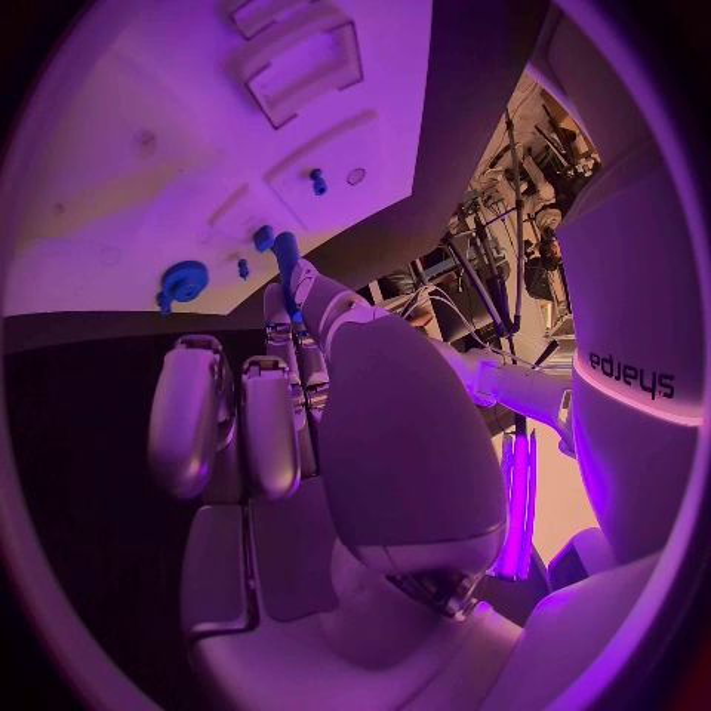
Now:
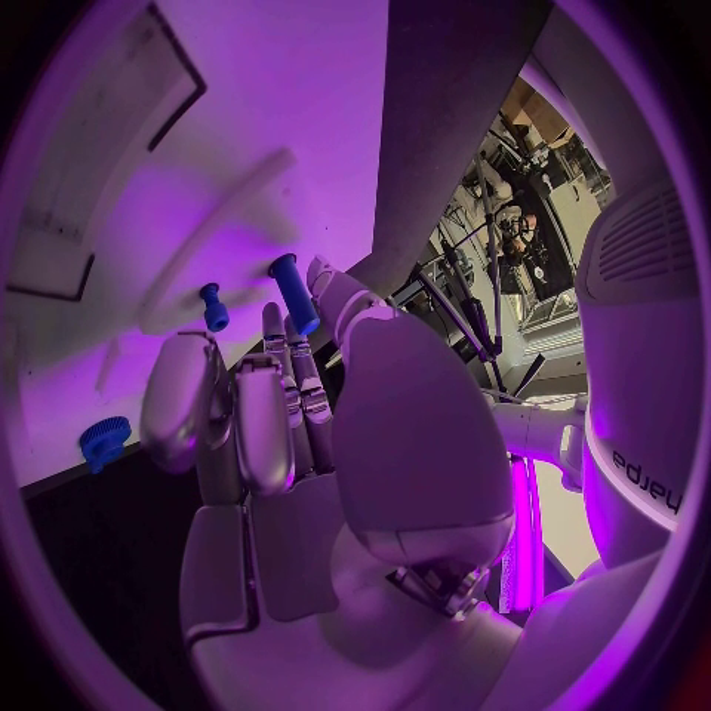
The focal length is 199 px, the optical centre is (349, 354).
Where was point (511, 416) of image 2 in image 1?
[517, 376]
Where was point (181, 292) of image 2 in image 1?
[300, 167]
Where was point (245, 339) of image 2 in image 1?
[312, 234]
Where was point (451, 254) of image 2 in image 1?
[481, 231]
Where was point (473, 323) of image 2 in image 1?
[495, 300]
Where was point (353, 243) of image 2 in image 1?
[398, 180]
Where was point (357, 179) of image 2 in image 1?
[406, 135]
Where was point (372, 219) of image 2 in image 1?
[413, 167]
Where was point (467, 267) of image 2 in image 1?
[500, 256]
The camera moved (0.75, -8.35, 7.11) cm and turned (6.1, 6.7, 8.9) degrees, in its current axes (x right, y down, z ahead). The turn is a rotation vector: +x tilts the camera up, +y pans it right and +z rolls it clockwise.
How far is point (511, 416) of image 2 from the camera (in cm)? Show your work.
In image 1: (517, 376)
Lens distortion: too large to triangulate
Estimated depth ≈ 33.2 cm
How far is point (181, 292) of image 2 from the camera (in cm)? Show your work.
In image 1: (300, 167)
Lens distortion: too large to triangulate
Estimated depth ≈ 8.1 cm
